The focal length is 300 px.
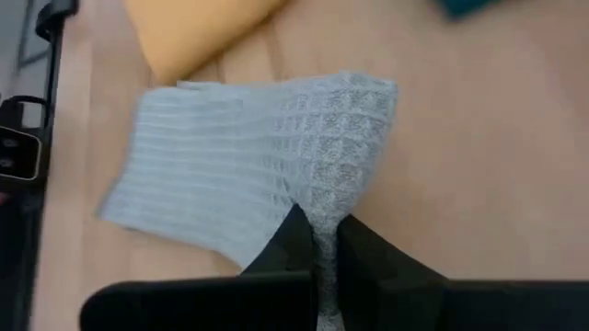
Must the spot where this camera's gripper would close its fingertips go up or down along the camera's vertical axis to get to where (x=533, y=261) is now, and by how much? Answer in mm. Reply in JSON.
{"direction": "down", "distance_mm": 25}

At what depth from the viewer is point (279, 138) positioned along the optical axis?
11.0 centimetres

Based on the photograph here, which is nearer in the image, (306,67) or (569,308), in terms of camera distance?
(569,308)

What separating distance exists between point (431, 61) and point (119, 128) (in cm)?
24.6

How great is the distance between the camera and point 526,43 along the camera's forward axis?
0.166m

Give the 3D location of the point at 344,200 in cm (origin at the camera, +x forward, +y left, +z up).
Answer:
(9.0, -1.5, -1.0)

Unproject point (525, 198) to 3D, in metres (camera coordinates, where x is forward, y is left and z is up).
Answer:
(0.146, -0.113, -0.015)

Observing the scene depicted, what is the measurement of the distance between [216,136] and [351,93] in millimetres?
130

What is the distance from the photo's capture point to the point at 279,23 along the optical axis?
22.9 cm

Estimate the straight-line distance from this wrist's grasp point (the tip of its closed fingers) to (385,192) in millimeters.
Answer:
71

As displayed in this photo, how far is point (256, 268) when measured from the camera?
0.203 ft

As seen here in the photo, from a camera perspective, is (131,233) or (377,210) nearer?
(377,210)

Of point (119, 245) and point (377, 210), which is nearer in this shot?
point (377, 210)

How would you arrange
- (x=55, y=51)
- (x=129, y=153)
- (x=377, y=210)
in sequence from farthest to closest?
(x=55, y=51)
(x=129, y=153)
(x=377, y=210)

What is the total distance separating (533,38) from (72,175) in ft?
1.138

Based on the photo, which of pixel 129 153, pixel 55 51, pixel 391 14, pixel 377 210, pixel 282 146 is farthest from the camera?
pixel 55 51

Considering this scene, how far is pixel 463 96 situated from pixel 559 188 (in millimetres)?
65

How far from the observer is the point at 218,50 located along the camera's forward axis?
0.770 ft

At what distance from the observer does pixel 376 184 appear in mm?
171

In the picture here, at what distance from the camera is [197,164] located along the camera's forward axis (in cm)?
20.6

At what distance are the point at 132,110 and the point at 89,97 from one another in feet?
0.208

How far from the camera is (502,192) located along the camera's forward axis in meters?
0.149

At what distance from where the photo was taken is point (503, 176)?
0.151m

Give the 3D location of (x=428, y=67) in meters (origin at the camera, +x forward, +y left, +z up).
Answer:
(0.180, -0.080, 0.061)

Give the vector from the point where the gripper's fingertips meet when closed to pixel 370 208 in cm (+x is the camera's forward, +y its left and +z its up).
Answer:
(5.9, -3.1, -0.4)

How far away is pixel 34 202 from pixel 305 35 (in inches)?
10.70

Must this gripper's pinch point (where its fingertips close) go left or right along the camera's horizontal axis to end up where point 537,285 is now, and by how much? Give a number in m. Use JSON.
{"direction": "right", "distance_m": 0.019}
